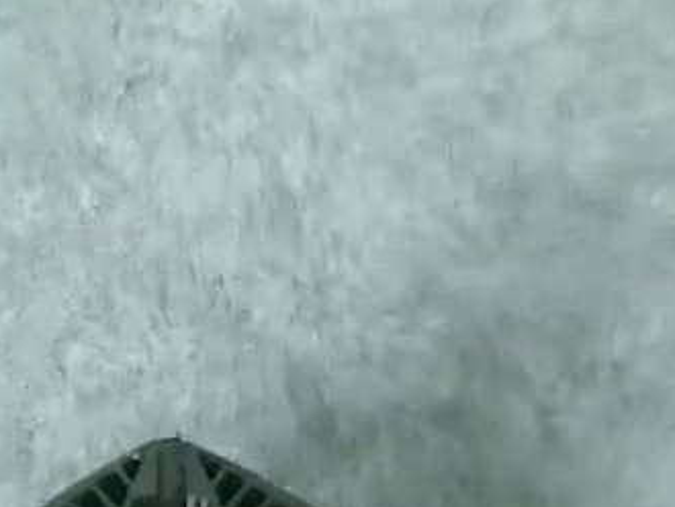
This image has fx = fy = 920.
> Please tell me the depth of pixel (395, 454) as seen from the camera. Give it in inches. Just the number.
7.6
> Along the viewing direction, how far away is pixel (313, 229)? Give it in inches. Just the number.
8.5
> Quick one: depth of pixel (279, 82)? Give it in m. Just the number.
0.235
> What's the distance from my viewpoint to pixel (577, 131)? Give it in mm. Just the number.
228
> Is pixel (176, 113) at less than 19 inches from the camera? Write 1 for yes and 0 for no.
1
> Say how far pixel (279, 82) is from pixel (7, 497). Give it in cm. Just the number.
11.9
